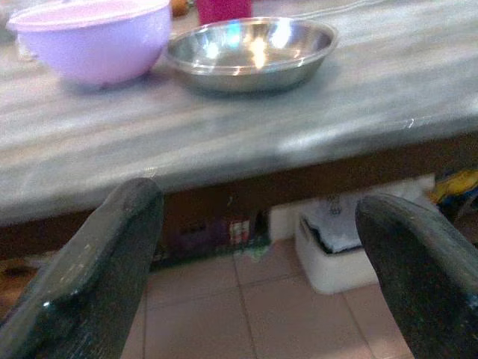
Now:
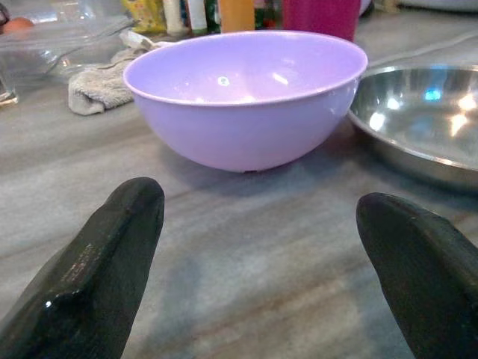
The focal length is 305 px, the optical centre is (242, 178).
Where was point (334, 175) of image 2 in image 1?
[144, 91]
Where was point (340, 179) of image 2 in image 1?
[145, 92]
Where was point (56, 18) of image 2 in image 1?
out of view
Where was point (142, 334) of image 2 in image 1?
out of view
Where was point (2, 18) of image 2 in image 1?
out of view
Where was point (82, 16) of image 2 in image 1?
out of view
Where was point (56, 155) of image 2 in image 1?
out of view
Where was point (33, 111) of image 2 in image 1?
out of view
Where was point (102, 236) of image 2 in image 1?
on the gripper
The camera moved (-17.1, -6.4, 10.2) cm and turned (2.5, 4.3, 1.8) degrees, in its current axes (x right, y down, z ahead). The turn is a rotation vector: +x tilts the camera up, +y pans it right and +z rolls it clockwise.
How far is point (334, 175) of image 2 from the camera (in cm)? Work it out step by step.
Same point in image 1: (144, 91)
Lens distortion: small
Corrected for the turn = (144, 91) rotated by (-2.5, -4.3, -1.8) degrees = (117, 107)
Parallax in x = 117 − 334 = -217 px
Pixels from centre = 117 − 242 = -125 px
Depth = (focal length × move right − pixels from centre × move ahead) / parallax = (305 × (-17.1) − (-125) × 10.2) / (-217) = (-5215.5 − (-1275)) / (-217) = -3940.5 / (-217) = 18.2 cm
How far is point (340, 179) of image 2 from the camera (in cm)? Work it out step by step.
Same point in image 1: (145, 92)
Lens distortion: small
Corrected for the turn = (145, 92) rotated by (-2.5, -4.3, -1.8) degrees = (118, 108)
Parallax in x = 118 − 340 = -222 px
Pixels from centre = 118 − 242 = -124 px
Depth = (focal length × move right − pixels from centre × move ahead) / parallax = (305 × (-17.1) − (-124) × 10.2) / (-222) = (-5215.5 − (-1264.8)) / (-222) = -3950.7 / (-222) = 17.8 cm
